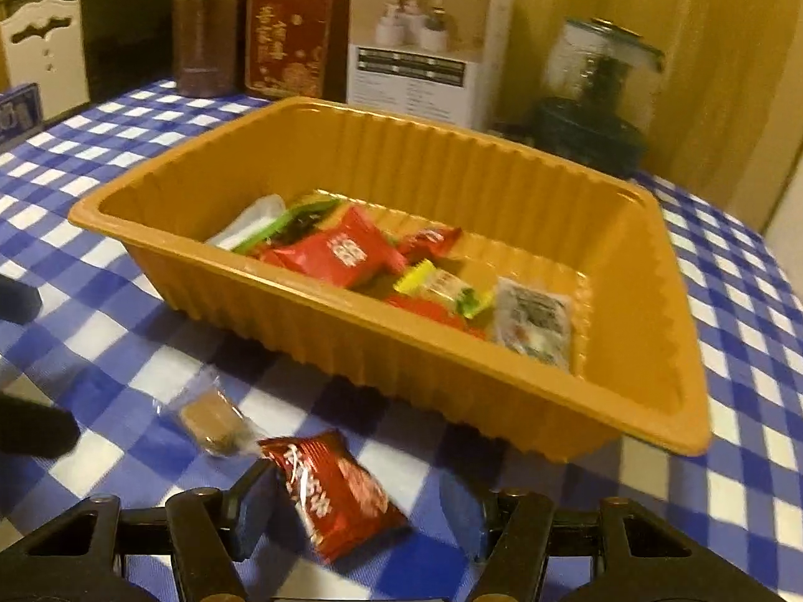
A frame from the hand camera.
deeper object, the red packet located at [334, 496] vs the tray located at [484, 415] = tray
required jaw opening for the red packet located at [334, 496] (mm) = 27
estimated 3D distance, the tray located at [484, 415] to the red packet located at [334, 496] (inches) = 2.6
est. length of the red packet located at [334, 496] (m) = 0.041
